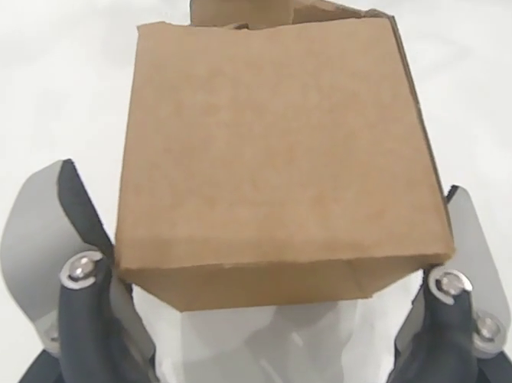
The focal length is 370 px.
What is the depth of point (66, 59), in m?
0.211
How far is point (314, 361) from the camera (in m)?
0.144
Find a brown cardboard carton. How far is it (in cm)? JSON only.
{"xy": [278, 175], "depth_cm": 9.2}
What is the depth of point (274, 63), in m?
0.109
